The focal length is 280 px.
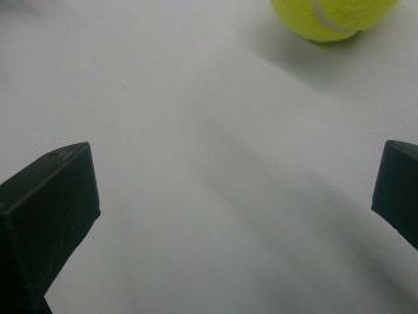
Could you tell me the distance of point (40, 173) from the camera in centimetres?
6.9

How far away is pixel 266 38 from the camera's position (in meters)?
0.165

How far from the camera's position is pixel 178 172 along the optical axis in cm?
15.1

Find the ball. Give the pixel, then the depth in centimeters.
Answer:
(332, 17), 12.2 centimeters

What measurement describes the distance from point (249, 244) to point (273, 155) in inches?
1.69

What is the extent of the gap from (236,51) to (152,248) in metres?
0.120

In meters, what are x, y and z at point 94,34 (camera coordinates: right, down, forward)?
(-0.090, -0.097, 0.225)

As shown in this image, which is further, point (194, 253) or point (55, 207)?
point (194, 253)

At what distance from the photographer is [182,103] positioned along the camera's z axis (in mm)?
168

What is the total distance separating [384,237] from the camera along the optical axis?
10.8cm

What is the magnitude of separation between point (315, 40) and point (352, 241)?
10.6cm

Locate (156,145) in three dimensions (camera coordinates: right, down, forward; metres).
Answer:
(-0.030, -0.006, 0.162)

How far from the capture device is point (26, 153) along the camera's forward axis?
7.79 inches

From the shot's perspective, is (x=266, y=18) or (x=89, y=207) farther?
(x=266, y=18)

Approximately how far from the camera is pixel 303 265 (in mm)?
114

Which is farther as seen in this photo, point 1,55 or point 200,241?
point 1,55

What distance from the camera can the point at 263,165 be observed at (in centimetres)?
13.6
